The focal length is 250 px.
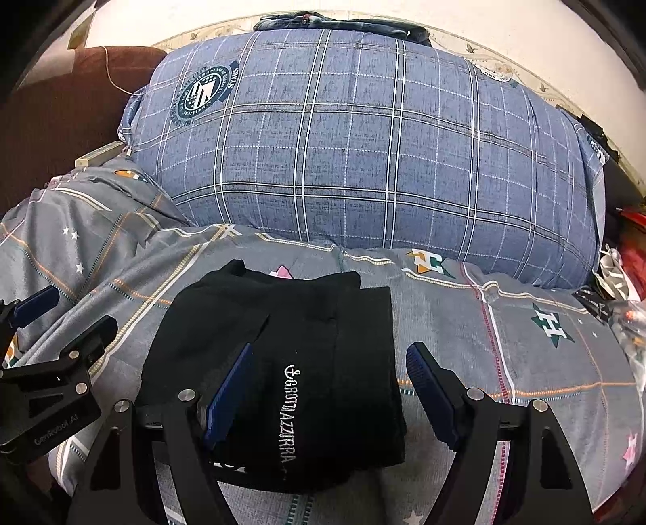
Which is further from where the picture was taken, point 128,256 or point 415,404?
point 128,256

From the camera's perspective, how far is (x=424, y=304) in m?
0.293

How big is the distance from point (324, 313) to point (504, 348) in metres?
0.230

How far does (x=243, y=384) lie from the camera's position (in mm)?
96

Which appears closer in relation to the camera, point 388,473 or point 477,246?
point 388,473

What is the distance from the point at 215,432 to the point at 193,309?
135mm

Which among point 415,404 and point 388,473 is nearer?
point 388,473

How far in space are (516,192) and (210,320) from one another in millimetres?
535

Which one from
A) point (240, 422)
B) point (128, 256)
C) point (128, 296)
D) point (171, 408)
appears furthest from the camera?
point (128, 256)

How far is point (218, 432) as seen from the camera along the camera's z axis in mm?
65

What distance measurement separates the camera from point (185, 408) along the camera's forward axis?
0.209 feet

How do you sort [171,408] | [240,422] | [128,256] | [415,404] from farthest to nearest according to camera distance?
[128,256]
[415,404]
[240,422]
[171,408]

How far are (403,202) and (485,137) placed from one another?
224 millimetres

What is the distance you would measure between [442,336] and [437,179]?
0.912ft

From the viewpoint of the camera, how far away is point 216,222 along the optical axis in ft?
1.487

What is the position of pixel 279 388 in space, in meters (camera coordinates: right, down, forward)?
(-0.030, 0.066, 0.137)

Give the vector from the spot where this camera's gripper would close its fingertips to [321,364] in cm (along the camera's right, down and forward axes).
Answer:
(-0.6, 1.7, 2.0)

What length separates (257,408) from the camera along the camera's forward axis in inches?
4.81

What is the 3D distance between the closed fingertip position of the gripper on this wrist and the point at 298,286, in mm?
84

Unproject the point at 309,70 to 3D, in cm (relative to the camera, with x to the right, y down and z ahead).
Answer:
(-3.5, -38.0, 33.6)

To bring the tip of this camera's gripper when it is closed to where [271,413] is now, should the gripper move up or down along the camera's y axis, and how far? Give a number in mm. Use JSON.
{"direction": "down", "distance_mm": 39}

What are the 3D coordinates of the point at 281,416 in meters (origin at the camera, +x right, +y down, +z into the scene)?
(-0.026, 0.076, 0.121)

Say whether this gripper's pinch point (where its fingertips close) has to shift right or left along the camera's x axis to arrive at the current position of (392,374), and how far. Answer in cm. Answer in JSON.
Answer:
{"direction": "right", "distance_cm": 3.8}

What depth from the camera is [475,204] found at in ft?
1.263

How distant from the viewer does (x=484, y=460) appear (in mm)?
43

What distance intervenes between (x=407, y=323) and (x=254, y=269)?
0.206m

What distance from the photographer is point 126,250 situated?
1.044 ft
